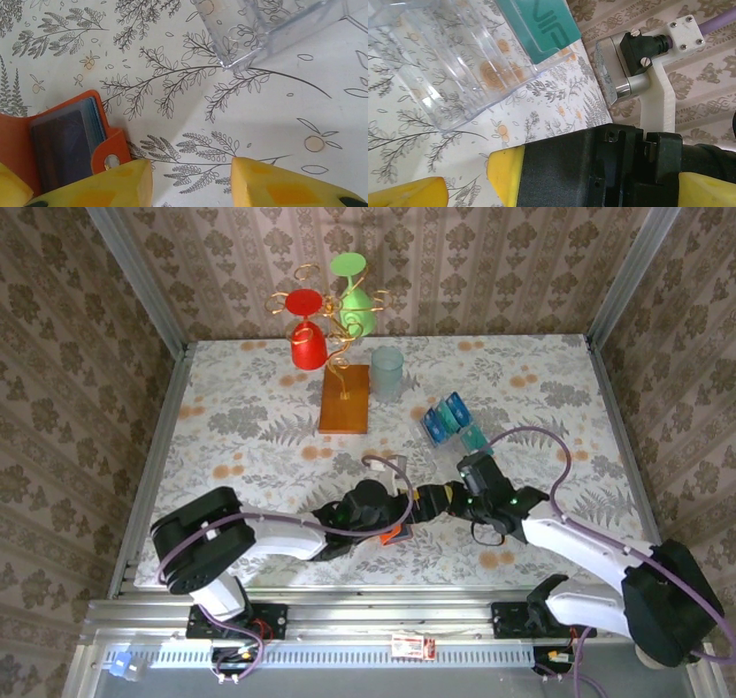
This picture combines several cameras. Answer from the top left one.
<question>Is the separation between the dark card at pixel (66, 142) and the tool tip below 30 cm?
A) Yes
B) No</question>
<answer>A</answer>
